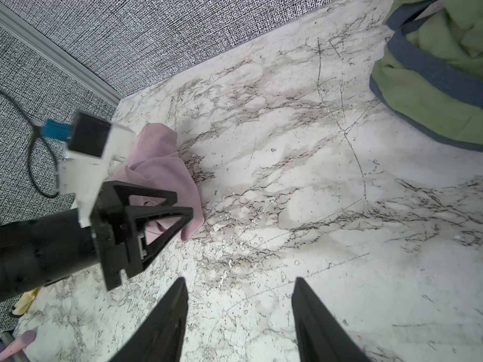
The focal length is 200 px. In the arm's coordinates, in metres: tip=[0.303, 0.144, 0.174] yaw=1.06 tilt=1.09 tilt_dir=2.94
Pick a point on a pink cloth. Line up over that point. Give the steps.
Pink cloth: pixel (163, 163)
Going straight down, the gripper lands at: (316, 295)
Offset right in the picture ≈ -0.209 m
Offset up in the picture ≈ 0.193 m
Picture right, in the arm's axes = (cos(yaw), sin(yaw)) = (cos(1.06), sin(1.06)) = (0.489, 0.872)
Picture up, in the arm's axes = (-sin(yaw), cos(yaw)) = (-0.872, 0.489)
Move = offset right × picture right + offset up × picture up = -0.209 × (0.489, 0.872) + 0.193 × (-0.872, 0.489) = (-0.270, -0.088) m
Target = tip + move = (0.303, 0.144) + (-0.270, -0.088) = (0.033, 0.056) m
Length of the move = √((-0.270)² + (-0.088)²) = 0.284 m
Lined up to begin with (within 0.02 m)? 0.284 ≥ 0.02, so no
